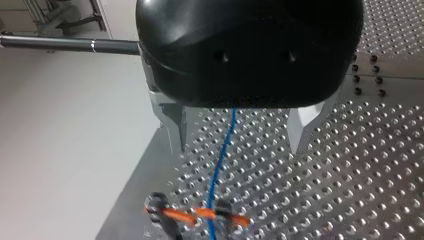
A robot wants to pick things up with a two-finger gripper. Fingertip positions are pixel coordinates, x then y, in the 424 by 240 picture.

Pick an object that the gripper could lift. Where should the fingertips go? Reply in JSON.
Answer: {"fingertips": [[210, 166], [234, 169]]}

